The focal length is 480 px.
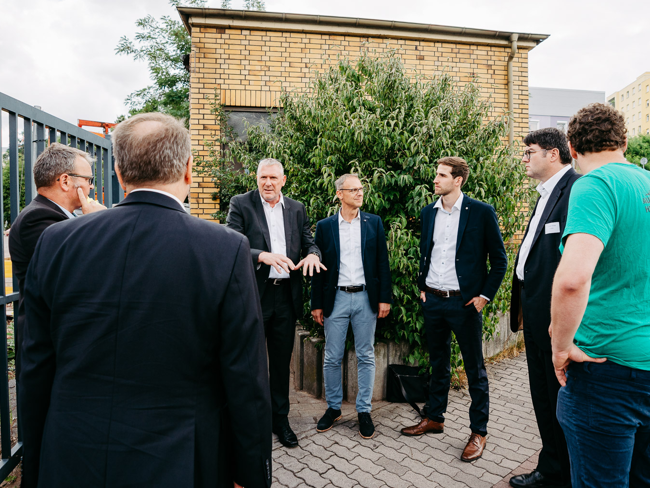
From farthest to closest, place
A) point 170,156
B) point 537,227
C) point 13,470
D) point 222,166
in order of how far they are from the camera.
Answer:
point 222,166 > point 13,470 > point 537,227 > point 170,156

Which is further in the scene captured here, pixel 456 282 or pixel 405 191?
pixel 405 191

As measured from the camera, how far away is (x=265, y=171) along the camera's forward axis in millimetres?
4223

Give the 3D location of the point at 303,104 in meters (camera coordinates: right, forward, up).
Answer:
(-0.25, 6.10, 1.75)

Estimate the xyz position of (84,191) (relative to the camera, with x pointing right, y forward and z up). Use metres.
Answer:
(-1.42, 3.01, 0.31)

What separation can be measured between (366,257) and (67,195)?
91.6 inches

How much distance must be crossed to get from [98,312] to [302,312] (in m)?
3.25

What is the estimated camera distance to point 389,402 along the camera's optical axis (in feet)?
16.0

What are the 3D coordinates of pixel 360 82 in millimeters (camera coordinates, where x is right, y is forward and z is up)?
(452, 5952, 2008)

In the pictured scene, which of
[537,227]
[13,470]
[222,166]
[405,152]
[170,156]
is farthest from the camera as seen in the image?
[222,166]

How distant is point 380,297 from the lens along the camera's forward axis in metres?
4.32

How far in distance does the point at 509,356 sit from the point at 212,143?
6.54 metres

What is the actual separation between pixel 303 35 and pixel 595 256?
934cm

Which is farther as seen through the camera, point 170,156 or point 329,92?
point 329,92

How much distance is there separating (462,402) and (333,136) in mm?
3198

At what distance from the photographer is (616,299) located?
1850 millimetres

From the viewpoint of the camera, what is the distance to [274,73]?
32.2ft

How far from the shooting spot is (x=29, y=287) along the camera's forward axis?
167 centimetres

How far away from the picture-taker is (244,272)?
63.2 inches

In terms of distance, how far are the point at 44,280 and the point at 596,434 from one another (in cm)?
212

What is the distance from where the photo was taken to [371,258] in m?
4.30

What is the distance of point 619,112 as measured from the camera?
6.98 ft

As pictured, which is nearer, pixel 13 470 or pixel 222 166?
pixel 13 470
